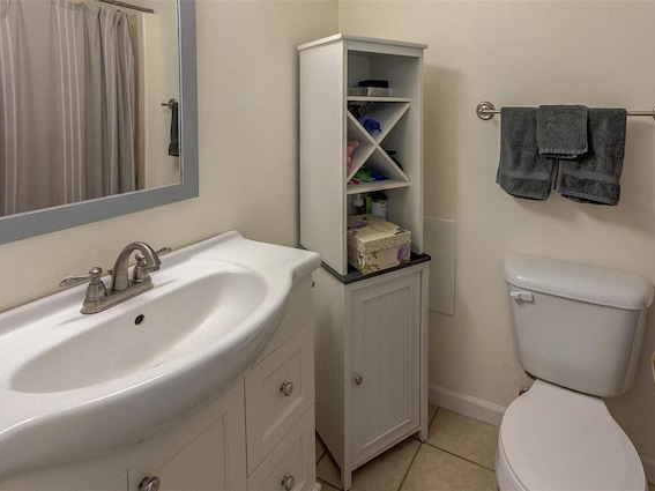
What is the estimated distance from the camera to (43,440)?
65 cm

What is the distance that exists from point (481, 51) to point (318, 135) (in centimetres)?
68

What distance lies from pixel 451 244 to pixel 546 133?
57cm

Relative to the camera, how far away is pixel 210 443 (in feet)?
3.34

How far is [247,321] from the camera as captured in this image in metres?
0.94

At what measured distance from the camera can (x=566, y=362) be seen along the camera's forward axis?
1.57m

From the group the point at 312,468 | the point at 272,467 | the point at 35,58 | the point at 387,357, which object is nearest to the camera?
the point at 35,58

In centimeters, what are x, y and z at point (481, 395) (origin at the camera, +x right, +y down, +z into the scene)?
(65, 63, 202)

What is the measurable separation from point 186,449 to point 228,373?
201 millimetres

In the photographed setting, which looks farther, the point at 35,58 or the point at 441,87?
the point at 441,87

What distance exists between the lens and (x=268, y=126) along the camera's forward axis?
5.46ft

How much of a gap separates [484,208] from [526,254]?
0.75ft

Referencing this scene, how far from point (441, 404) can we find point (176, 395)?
1.62 m

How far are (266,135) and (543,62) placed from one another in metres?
0.98

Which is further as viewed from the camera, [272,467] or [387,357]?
[387,357]

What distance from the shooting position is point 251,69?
157cm

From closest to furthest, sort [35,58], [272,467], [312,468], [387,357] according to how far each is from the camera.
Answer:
[35,58] < [272,467] < [312,468] < [387,357]

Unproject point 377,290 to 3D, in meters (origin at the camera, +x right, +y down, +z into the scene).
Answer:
(0.17, 0.16, 1.67)

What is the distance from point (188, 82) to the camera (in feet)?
4.45

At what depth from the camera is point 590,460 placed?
1249mm

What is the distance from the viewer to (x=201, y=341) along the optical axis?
1.15 meters

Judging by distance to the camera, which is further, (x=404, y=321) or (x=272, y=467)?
(x=404, y=321)

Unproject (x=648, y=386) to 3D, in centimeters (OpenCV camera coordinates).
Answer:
(110, 48, 163)
